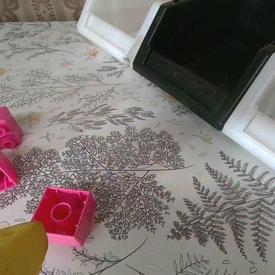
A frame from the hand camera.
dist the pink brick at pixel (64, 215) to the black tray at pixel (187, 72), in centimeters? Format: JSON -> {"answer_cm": 15.1}
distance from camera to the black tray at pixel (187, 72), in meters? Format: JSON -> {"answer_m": 0.207}
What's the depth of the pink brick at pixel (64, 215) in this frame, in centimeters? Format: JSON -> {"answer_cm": 15.4}
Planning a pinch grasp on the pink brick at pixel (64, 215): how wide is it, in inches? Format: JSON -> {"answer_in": 1.5}
